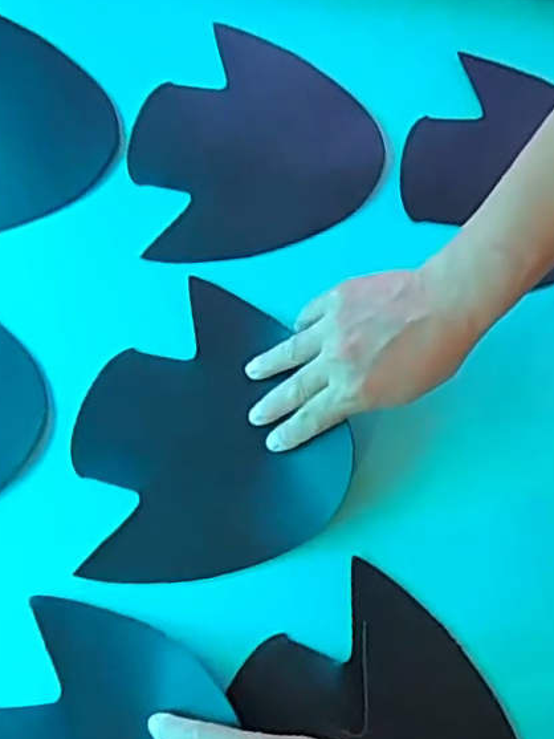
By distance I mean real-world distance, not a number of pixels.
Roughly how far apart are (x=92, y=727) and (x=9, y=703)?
52 millimetres

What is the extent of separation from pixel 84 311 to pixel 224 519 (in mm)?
179

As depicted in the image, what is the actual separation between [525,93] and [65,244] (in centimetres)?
36.5

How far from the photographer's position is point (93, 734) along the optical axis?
18.33 inches

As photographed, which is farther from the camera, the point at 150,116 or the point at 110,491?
the point at 150,116

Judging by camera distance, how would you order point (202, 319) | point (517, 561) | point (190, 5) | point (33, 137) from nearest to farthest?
1. point (517, 561)
2. point (202, 319)
3. point (33, 137)
4. point (190, 5)

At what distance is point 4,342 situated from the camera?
1.790 ft

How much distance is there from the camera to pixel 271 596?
47.6cm

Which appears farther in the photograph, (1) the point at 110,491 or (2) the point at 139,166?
(2) the point at 139,166

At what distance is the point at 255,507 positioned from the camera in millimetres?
493

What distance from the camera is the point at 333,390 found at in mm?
443

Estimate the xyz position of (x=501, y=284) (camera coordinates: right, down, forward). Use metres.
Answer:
(0.129, -0.048, 0.406)

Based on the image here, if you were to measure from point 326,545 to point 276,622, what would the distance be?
5.5 cm

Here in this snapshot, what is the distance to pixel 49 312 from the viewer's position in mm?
548

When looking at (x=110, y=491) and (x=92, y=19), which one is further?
(x=92, y=19)

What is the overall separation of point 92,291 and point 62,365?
0.057 meters

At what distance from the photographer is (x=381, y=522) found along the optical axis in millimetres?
479

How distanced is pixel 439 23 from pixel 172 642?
1.746 feet

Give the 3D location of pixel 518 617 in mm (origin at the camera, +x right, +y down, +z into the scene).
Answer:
(156, 158, 458)

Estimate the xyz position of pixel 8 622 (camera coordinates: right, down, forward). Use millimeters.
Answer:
(-159, 155, 491)

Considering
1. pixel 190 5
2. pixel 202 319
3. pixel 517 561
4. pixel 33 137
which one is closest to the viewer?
pixel 517 561

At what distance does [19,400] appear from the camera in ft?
1.755

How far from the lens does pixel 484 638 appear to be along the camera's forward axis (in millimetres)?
457
